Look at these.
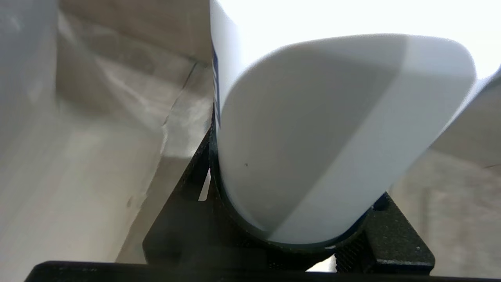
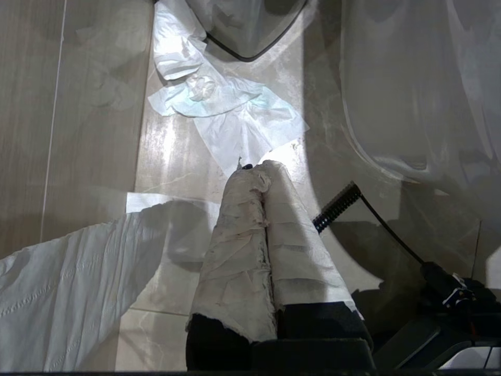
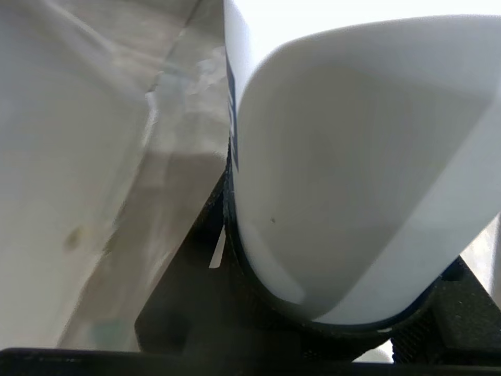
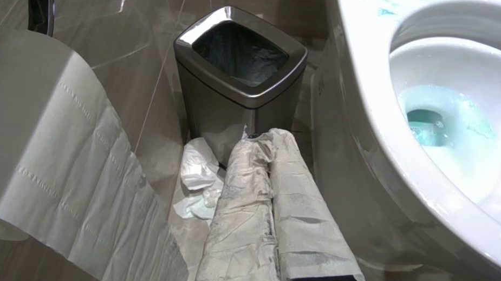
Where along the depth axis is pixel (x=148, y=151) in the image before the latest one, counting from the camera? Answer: Roughly 29.1 cm
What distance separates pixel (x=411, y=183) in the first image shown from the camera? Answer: Roughly 45.1 cm
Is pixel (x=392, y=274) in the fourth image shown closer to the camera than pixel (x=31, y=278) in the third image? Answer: No
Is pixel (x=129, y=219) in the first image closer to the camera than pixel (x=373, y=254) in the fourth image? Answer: Yes
